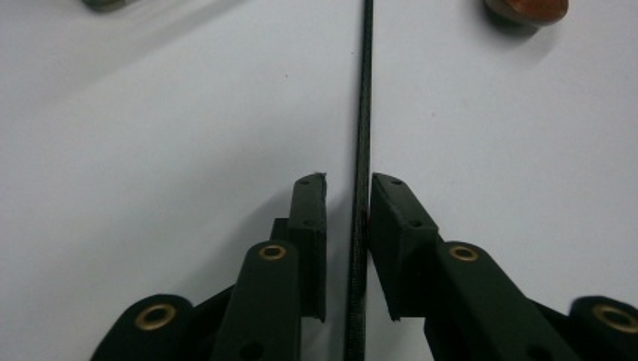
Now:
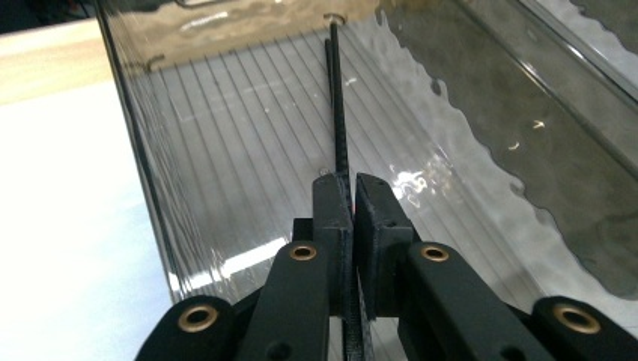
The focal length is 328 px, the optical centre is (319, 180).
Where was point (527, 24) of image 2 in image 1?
out of view
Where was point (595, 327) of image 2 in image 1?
on the gripper
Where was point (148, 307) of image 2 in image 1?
out of view
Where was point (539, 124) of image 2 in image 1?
out of view
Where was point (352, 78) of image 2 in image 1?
out of view
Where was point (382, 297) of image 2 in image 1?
on the gripper
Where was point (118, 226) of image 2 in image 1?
out of view
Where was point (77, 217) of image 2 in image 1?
out of view
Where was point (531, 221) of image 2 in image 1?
out of view
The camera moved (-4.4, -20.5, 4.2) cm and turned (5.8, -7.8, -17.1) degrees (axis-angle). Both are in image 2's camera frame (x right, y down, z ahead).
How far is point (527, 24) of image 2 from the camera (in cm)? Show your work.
Match in image 1: out of view, so can't triangulate
Depth by eye ≈ 15.7 cm
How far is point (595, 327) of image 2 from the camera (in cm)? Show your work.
Match in image 1: it moves with the camera, so can't triangulate
Depth by eye ≈ 5.4 cm
